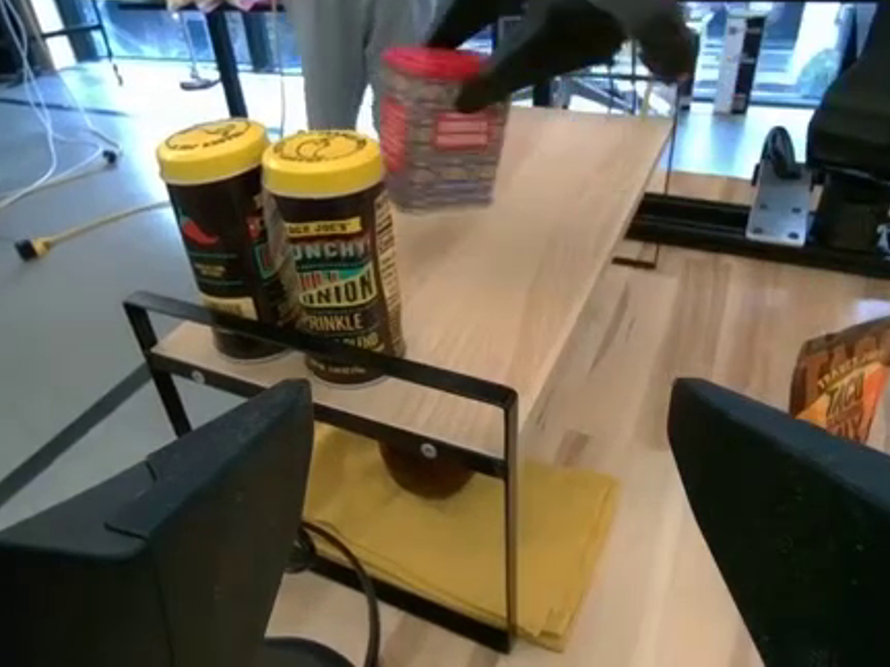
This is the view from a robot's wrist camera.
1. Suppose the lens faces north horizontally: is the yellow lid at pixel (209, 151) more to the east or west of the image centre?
west
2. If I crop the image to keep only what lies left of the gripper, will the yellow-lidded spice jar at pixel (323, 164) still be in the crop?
yes
